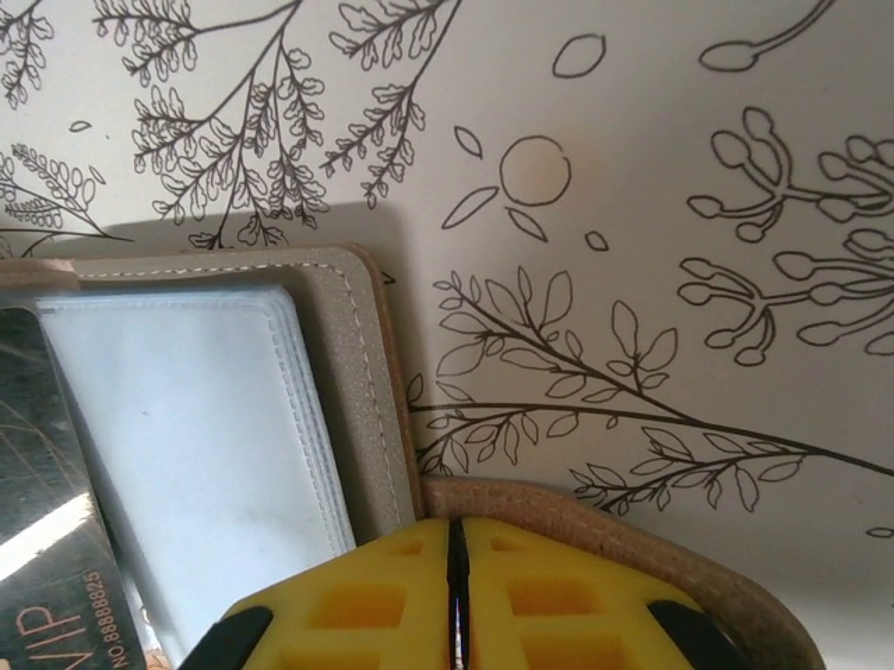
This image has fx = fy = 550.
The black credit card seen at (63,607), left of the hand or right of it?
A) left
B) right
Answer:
A)
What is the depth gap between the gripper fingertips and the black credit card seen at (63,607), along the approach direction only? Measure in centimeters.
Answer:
0.8 cm.
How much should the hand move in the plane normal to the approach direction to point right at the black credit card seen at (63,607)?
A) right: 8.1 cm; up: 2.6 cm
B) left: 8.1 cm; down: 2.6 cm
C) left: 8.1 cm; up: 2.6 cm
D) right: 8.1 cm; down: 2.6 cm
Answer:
B)
